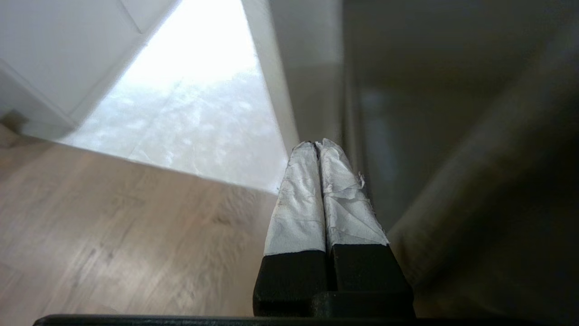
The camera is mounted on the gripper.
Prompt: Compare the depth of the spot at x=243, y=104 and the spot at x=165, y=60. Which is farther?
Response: The spot at x=165, y=60.

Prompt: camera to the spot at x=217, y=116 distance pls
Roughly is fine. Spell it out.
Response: Forty-five inches.

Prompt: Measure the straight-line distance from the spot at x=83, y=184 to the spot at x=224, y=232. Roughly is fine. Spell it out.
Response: Twenty-four inches.

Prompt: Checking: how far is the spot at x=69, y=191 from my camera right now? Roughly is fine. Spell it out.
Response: Forty-two inches.

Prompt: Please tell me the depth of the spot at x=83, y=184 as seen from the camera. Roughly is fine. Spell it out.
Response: Forty-two inches.

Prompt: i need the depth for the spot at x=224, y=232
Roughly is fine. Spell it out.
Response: Thirty-five inches.

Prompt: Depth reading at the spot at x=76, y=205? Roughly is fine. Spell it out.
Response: Forty-one inches.

